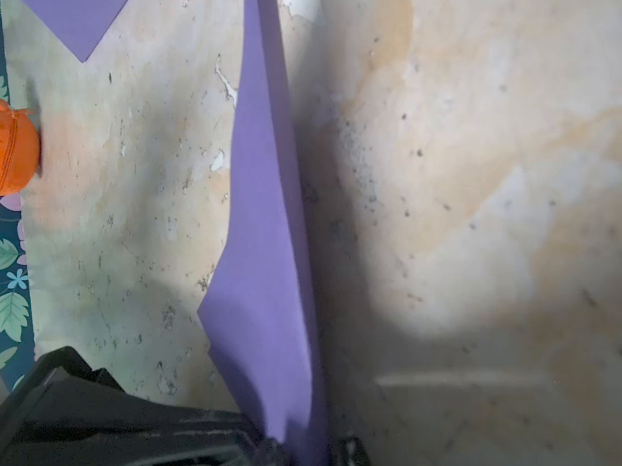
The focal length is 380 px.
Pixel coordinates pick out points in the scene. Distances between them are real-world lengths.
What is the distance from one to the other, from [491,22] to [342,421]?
9.8 cm

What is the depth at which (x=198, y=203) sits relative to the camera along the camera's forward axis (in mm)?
162

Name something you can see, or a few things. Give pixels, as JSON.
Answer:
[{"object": "paper", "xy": [264, 209]}]

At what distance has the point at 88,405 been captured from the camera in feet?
0.422

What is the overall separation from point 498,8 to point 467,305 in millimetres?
55

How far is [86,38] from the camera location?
0.241 m

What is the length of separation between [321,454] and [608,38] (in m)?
0.094

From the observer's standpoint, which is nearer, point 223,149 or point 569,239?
point 569,239

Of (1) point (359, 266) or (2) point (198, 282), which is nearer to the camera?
(1) point (359, 266)

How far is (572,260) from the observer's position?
6.7 cm

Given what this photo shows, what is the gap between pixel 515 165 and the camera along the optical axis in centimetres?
7.3

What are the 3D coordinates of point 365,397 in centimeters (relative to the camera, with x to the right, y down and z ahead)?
(1.5, 4.2, 10.1)

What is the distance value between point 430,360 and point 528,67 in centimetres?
5.9

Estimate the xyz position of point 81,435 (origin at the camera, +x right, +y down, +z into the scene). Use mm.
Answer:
(-78, 64, 122)

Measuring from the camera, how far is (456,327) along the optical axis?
0.082 metres

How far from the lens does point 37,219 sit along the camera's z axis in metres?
0.471

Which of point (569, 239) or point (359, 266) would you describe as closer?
point (569, 239)

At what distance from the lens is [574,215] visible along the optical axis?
0.218ft
